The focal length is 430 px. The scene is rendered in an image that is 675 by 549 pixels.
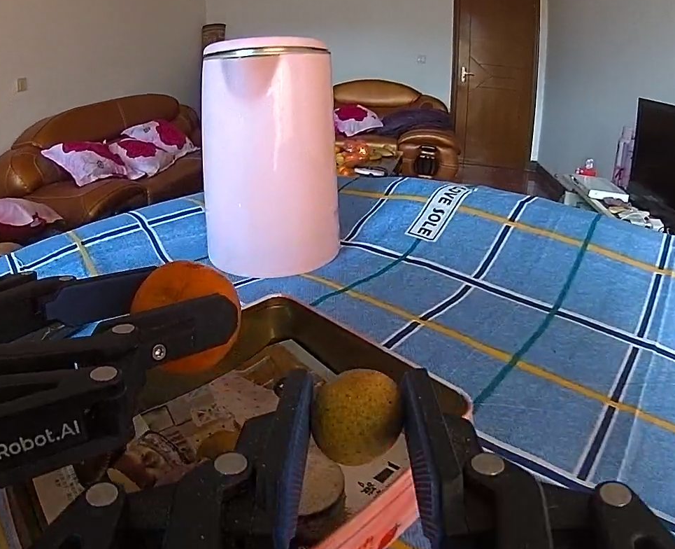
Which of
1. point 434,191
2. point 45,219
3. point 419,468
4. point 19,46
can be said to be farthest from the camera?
point 19,46

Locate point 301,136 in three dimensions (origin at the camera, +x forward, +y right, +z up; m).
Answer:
(0.358, -0.031, 0.118)

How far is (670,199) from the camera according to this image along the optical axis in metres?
1.362

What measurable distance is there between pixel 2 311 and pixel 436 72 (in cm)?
434.7

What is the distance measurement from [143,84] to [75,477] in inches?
152.63

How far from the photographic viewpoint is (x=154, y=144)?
2.546 metres

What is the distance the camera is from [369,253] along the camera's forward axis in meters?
0.433

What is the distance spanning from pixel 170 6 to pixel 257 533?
14.570ft

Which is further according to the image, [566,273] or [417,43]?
[417,43]

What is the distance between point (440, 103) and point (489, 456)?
3990 mm

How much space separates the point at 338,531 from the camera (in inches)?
4.98

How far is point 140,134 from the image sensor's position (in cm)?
257.6

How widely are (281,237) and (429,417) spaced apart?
0.307 meters

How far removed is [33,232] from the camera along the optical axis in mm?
1200

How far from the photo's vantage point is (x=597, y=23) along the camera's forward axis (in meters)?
2.244

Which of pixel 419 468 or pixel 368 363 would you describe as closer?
pixel 419 468

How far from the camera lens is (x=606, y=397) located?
0.767ft

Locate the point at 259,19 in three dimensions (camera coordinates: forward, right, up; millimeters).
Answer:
(3816, -828, 2612)

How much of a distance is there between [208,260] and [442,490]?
0.394 m

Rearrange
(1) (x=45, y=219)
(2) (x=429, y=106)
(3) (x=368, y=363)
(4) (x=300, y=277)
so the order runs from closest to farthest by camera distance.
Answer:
(3) (x=368, y=363) < (4) (x=300, y=277) < (1) (x=45, y=219) < (2) (x=429, y=106)

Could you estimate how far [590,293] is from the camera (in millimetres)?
319

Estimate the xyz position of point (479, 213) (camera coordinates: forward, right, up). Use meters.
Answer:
(0.413, 0.142, 0.061)

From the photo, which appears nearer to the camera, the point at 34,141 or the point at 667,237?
the point at 667,237
